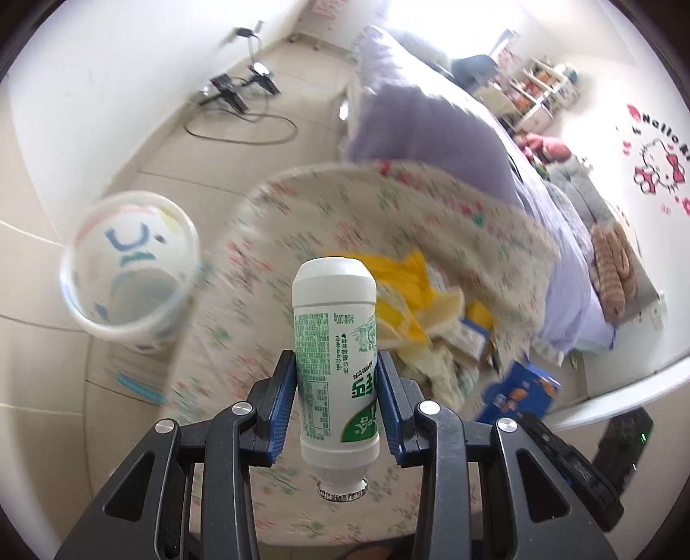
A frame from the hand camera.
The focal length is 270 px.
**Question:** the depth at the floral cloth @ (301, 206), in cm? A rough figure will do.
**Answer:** Close to 34 cm.

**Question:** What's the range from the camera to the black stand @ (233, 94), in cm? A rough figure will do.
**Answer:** That's 80 cm.

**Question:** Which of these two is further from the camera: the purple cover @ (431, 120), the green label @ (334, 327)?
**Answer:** The purple cover lies farther out.

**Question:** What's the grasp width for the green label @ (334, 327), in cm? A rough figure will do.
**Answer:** 3 cm, roughly.

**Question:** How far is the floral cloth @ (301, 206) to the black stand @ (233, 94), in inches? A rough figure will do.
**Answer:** Somewhere around 36 in.

